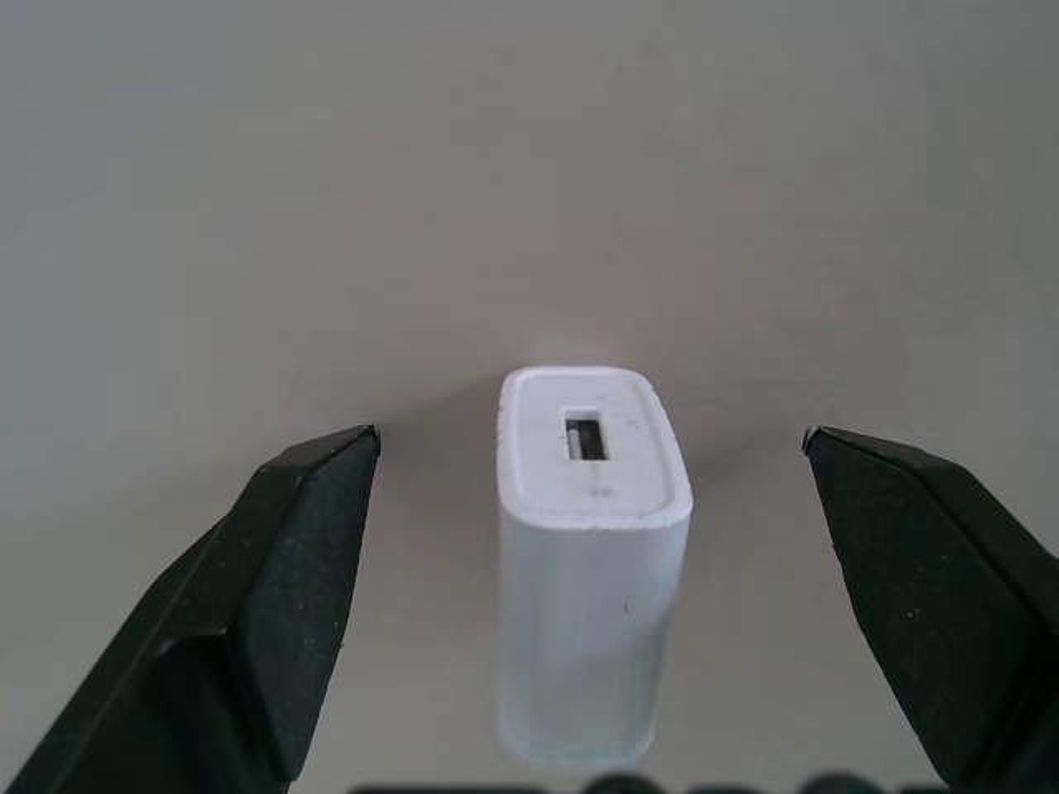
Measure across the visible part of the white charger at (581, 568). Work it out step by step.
Physical span ≈ 2.3 cm
Endpoints: (500, 568), (680, 568)
Span in the image = 680 - 500 = 180 px
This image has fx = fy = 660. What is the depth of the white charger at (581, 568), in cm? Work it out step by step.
Distance from the camera = focal length × physical span / span in the image = 660 × 2.3 / 180 = 8.4 cm
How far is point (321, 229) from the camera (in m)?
0.095
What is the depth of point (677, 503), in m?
0.081
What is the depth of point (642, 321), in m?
0.103
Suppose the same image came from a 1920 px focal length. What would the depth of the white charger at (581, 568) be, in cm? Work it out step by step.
Distance from the camera = focal length × physical span / span in the image = 1920 × 2.3 / 180 = 24.5 cm
